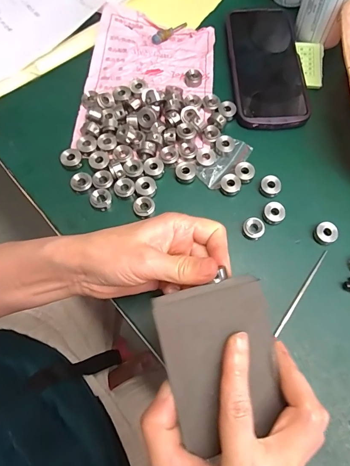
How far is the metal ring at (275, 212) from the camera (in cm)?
31.6
